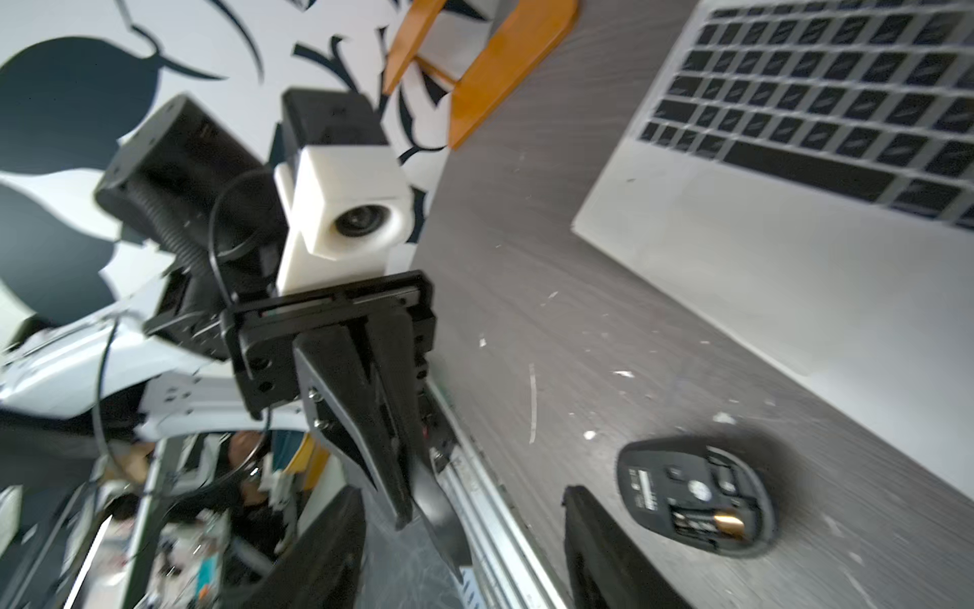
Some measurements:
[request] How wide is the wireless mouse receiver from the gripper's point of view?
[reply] I'd estimate 6.1 cm.
